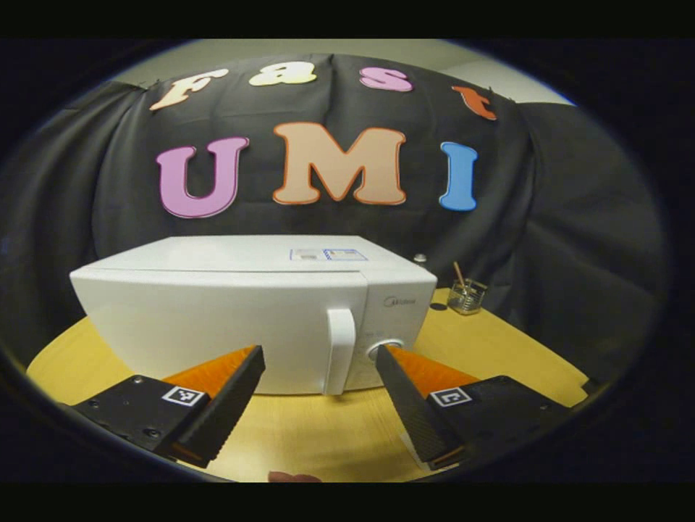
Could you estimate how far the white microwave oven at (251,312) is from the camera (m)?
It's roughly 0.194 metres from the lens.
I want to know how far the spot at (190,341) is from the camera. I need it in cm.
Somewhere near 18.9 centimetres.
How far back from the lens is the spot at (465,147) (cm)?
It's about 56.9 centimetres away.
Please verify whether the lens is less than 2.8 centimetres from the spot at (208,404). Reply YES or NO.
NO
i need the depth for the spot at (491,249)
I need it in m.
It's about 0.612 metres away.
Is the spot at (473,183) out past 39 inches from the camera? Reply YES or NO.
NO
